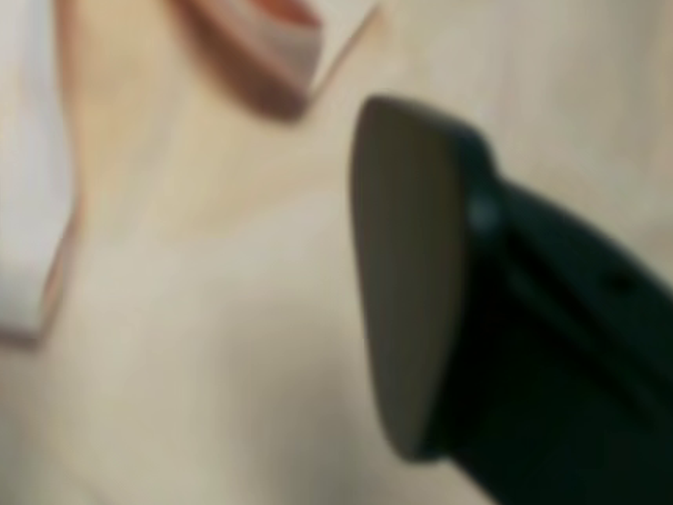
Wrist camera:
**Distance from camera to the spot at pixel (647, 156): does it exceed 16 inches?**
Nope

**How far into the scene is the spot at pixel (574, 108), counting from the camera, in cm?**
24.0 centimetres

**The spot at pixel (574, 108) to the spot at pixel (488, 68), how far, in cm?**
2.4 centimetres

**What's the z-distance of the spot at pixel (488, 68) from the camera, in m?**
0.237 metres

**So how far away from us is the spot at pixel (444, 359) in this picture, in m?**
0.092 metres

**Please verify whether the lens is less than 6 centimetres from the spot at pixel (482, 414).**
Nope

